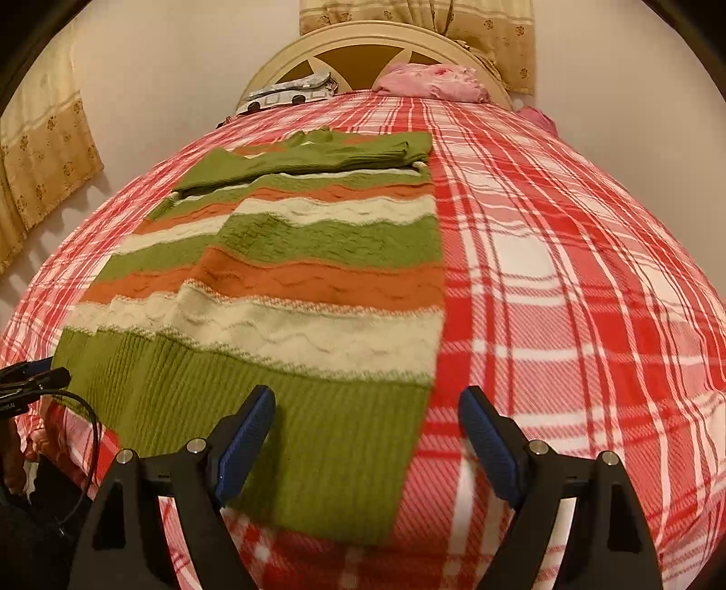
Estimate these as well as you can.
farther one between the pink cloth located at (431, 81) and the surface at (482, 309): the pink cloth located at (431, 81)
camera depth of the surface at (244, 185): 30.9 centimeters
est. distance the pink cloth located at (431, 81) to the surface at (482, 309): 142.4 centimeters
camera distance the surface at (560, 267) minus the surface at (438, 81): -81.7 centimeters
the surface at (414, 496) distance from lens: 9.5 centimeters
